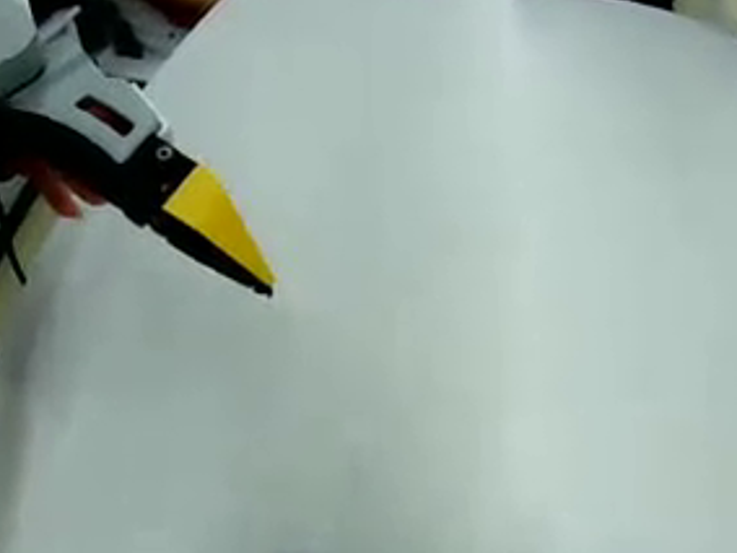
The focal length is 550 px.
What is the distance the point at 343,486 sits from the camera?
0.636ft

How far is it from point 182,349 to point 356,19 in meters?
0.309

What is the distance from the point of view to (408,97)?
0.339m

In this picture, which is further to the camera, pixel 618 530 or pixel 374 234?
pixel 374 234

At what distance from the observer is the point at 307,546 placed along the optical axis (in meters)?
0.181

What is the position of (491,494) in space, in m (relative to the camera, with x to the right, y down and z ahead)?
(0.045, 0.080, 0.187)

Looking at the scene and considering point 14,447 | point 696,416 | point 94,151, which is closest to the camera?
point 94,151

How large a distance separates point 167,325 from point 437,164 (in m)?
0.161

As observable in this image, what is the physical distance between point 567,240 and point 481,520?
0.473 feet

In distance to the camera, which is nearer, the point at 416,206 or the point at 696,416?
the point at 696,416

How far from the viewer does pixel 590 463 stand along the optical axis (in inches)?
7.50

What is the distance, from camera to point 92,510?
0.196m

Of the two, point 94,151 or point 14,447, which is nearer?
point 94,151

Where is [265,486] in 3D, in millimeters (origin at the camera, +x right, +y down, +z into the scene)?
(-41, 78, 197)

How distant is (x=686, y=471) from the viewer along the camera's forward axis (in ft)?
0.604

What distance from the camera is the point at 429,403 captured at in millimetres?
212

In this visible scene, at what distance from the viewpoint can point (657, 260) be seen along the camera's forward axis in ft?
0.818

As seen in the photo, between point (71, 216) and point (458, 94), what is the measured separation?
0.768 ft

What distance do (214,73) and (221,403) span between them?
270mm

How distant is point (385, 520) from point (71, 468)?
0.143 metres

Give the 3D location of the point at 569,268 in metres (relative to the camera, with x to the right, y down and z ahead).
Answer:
(0.093, -0.006, 0.248)

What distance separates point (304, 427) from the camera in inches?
8.28

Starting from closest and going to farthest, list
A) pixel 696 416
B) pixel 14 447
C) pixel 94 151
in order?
pixel 94 151 < pixel 696 416 < pixel 14 447
